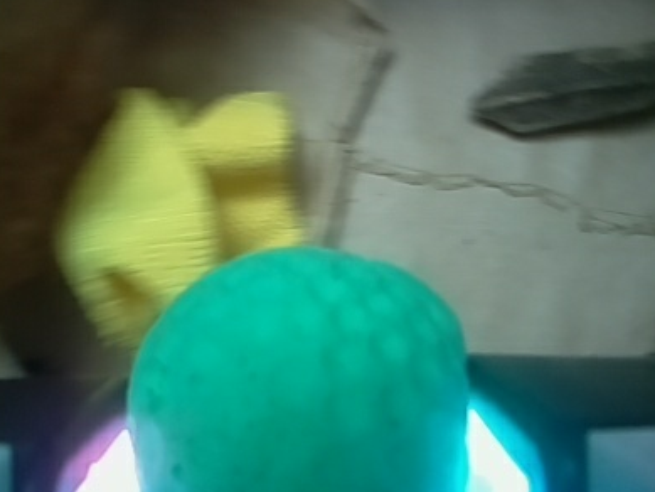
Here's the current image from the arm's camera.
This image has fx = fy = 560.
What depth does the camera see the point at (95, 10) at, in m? 0.177 meters
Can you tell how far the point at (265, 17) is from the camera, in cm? 18.2 centimeters
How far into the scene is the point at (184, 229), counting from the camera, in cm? 12.4 centimeters
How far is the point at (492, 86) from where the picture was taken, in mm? 168 millimeters
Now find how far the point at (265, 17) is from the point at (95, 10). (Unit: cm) 5.8 centimeters
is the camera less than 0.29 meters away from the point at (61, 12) yes
